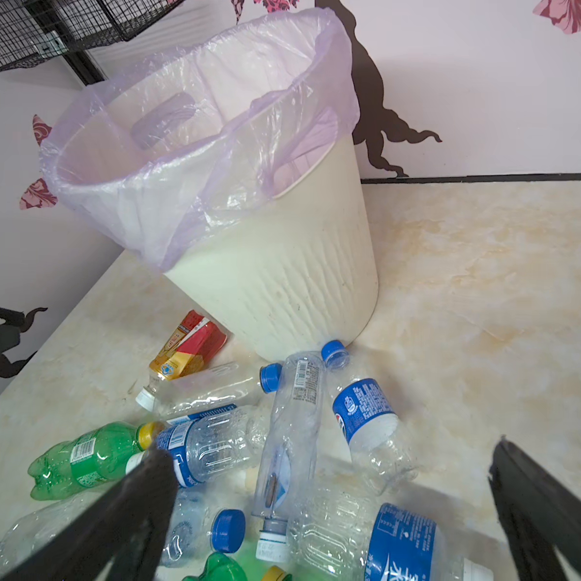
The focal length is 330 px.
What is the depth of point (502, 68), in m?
0.46
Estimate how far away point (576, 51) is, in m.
0.42
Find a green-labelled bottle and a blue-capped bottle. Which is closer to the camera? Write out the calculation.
Green-labelled bottle: pixel (82, 463), depth ≈ 37.8 cm
Blue-capped bottle: pixel (369, 422), depth ≈ 30.7 cm
Comparison: 30.7 < 37.8
Closer: blue-capped bottle
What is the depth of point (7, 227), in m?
0.62
